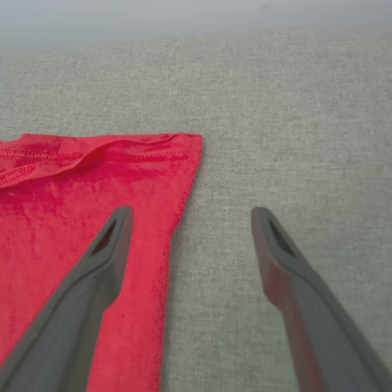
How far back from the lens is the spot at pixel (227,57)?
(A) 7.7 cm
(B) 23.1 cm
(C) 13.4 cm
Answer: B
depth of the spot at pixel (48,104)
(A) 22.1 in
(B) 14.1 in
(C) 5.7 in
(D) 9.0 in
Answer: D
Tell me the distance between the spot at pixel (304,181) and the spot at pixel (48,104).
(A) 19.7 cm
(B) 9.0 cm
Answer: A
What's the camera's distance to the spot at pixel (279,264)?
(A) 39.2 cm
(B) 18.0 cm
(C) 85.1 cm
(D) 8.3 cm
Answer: D
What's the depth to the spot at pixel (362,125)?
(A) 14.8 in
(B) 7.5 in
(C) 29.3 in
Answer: B
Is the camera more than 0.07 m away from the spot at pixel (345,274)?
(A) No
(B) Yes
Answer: B
